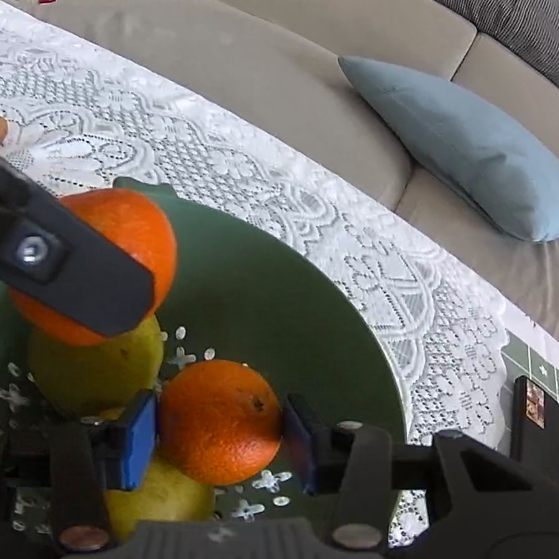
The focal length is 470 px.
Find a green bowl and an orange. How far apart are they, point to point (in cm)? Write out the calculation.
Green bowl: at (247, 299), depth ≈ 24.7 cm
Orange: at (220, 425), depth ≈ 13.3 cm
Difference across the image ≈ 3.8 cm
Depth difference = 24.7 - 13.3 = 11.4 cm
Straight-line distance = √(difference across the image² + depth difference²) = √(3.8² + 11.4²) = 12.0 cm
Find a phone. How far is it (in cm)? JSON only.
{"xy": [551, 442], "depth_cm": 31.5}
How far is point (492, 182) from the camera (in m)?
0.557
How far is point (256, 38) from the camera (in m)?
0.803
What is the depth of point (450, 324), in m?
0.396
